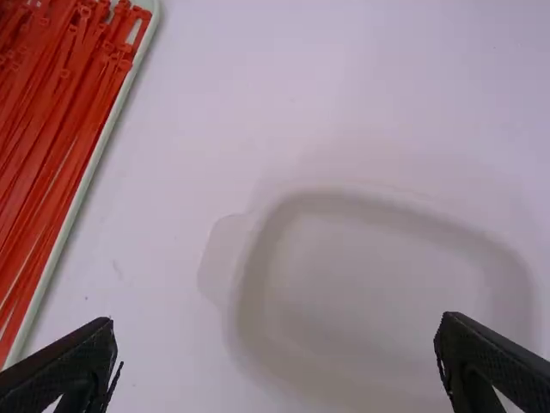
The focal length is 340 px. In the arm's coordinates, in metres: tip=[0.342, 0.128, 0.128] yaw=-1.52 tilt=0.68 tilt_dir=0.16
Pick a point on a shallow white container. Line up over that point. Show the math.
Shallow white container: at (369, 285)
Where the gripper would land: (298, 304)
Error right in the image ~ 0.054 m
Error up in the image ~ 0.013 m
Image right, in the arm's axes = (cos(yaw), sin(yaw)) = (cos(-1.52), sin(-1.52)) = (0.051, -0.999)
Image up, in the arm's axes = (-sin(yaw), cos(yaw)) = (0.999, 0.051)
Move = error right * image right + error up * image up = 0.054 * (0.051, -0.999) + 0.013 * (0.999, 0.051) = (0.016, -0.053) m
Target = tip + move = (0.342, 0.128) + (0.016, -0.053) = (0.358, 0.075) m
Length of the move = sqrt(0.016**2 + (-0.053)**2) = 0.055 m
Lined up to begin with (within 0.02 m)? 0.055 >= 0.02, so no
